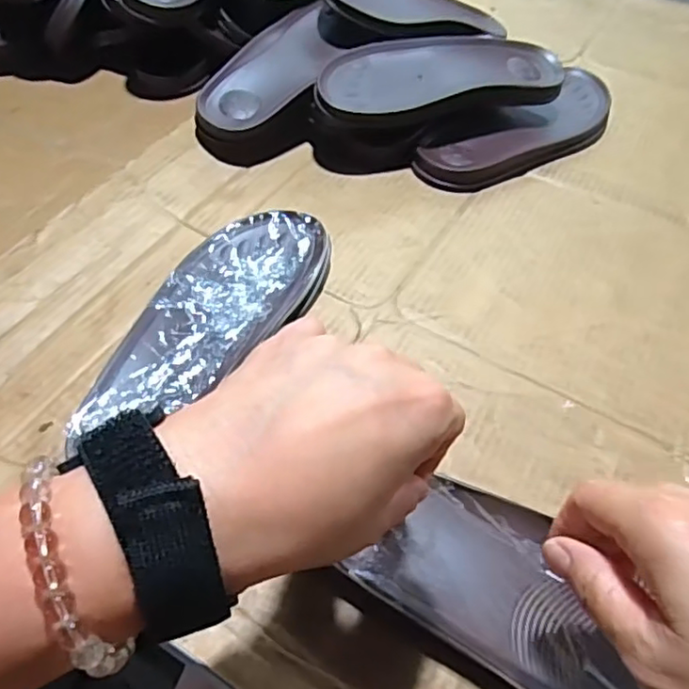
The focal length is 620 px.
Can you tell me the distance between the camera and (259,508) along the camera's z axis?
174 millimetres

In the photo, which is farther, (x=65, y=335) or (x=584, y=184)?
(x=584, y=184)

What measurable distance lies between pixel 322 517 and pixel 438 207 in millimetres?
411

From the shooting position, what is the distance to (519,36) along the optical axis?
2.592ft

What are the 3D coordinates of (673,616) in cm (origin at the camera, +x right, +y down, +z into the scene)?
(10.3, 8.6, 20.5)

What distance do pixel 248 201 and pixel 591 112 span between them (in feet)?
1.226

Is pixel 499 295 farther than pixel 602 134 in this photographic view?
No

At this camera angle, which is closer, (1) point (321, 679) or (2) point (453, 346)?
(1) point (321, 679)

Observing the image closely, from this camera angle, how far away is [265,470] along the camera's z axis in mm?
178

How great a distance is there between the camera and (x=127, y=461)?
6.76 inches

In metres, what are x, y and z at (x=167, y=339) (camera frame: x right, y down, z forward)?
(-0.119, -0.004, 0.410)

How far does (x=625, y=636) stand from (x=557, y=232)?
15.19 inches

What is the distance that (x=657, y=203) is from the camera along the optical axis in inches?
23.09

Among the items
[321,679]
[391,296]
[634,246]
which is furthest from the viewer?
[634,246]

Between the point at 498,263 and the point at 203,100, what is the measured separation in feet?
0.976

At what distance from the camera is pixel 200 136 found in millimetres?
556

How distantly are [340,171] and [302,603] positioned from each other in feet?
1.268

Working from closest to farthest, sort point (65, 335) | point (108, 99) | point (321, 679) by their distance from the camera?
point (321, 679) → point (65, 335) → point (108, 99)

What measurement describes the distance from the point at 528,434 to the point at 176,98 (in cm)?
46.7

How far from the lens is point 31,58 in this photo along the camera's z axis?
61.2 cm

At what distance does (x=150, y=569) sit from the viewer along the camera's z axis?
16.0cm

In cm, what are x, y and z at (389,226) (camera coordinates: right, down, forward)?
(3.7, -9.9, 52.5)

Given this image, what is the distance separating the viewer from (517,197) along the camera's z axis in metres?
0.575
